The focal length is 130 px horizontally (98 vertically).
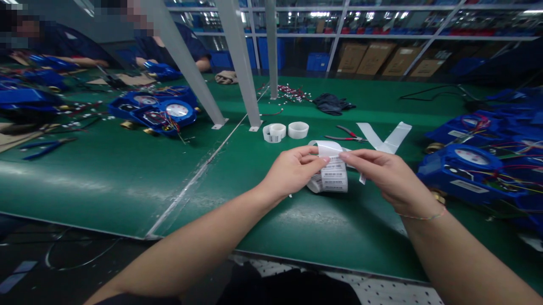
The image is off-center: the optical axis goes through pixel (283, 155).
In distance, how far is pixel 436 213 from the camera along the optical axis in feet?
0.54

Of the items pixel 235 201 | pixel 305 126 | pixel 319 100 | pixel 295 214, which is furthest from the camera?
pixel 319 100

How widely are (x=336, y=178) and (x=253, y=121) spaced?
36.4cm

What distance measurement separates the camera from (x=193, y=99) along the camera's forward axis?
49.8 centimetres

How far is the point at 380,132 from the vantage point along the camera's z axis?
1.541 ft

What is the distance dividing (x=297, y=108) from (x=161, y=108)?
1.590 feet

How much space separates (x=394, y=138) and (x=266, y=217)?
507 mm

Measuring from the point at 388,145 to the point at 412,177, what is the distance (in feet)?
0.95

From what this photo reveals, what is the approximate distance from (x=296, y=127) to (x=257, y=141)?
14.1cm

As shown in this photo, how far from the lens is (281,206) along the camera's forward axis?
0.28m

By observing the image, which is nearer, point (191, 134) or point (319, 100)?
point (191, 134)

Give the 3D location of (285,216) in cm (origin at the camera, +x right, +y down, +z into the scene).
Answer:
(0.4, 16.1, 26.0)

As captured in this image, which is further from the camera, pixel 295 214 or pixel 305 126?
pixel 305 126

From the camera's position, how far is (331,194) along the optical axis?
29.2 centimetres

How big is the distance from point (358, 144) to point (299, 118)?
0.26 metres

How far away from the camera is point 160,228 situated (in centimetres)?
24.7

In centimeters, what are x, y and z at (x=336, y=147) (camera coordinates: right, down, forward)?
(9.3, -1.8, 23.4)

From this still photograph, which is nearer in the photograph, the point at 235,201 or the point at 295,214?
the point at 235,201

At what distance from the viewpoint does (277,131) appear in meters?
0.41

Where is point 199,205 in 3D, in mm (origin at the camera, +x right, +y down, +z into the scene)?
(-176, 140, 274)

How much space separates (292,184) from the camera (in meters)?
0.18

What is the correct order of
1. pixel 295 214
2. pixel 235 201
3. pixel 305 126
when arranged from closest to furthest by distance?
pixel 235 201, pixel 295 214, pixel 305 126

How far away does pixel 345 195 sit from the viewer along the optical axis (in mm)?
291
